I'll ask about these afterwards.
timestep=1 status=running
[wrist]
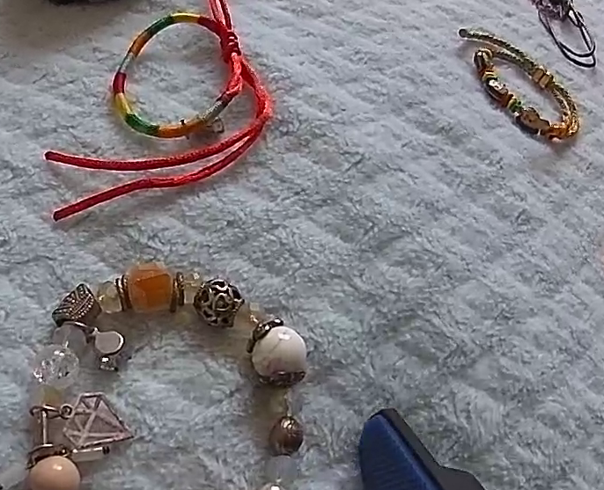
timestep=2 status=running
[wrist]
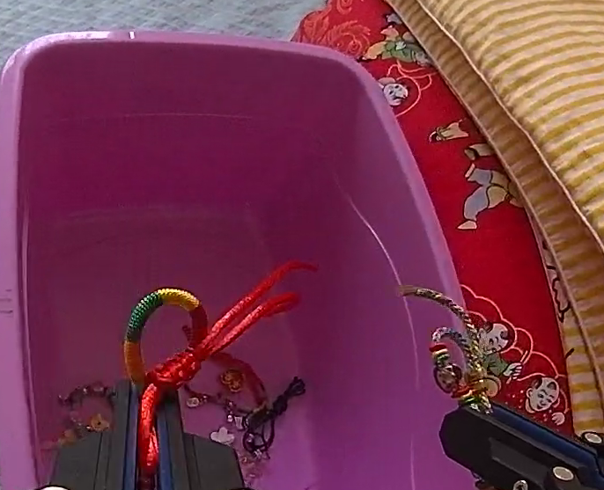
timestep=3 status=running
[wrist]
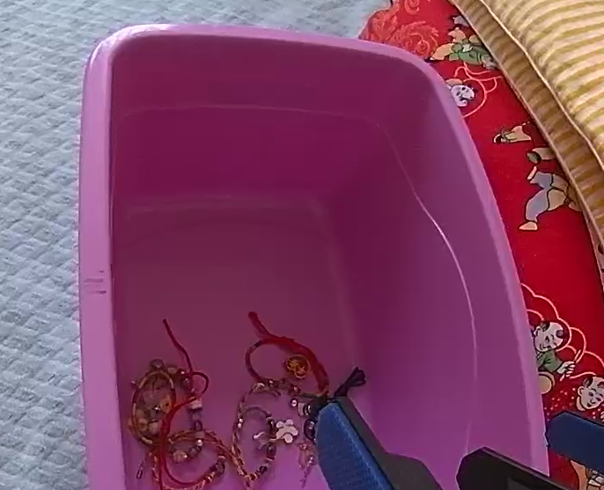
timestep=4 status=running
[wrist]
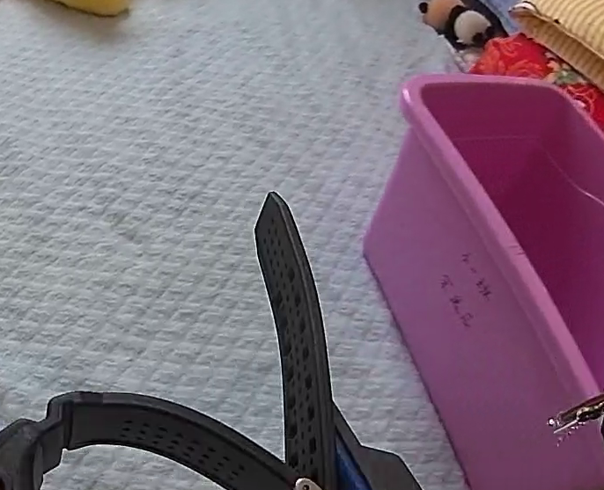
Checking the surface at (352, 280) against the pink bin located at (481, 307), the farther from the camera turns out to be the surface at (352, 280).
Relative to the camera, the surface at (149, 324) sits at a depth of 420mm.
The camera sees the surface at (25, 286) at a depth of 403mm.
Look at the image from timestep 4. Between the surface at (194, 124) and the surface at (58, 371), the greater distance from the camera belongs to the surface at (194, 124).
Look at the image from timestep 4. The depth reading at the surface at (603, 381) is 509mm.
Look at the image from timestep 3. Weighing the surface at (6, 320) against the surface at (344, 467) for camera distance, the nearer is the surface at (344, 467).
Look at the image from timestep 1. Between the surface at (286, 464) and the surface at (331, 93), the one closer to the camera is the surface at (286, 464).
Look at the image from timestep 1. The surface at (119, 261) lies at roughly 121mm from the camera.
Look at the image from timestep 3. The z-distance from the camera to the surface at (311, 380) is 446mm.
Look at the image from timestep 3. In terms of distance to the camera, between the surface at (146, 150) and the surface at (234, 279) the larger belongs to the surface at (234, 279).
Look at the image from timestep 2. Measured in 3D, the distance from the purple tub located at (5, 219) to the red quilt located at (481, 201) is 287mm.
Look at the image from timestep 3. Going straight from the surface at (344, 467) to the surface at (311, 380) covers 341mm.
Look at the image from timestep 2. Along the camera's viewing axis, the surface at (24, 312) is 213mm out.
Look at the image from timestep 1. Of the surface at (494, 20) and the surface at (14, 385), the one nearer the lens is the surface at (14, 385).
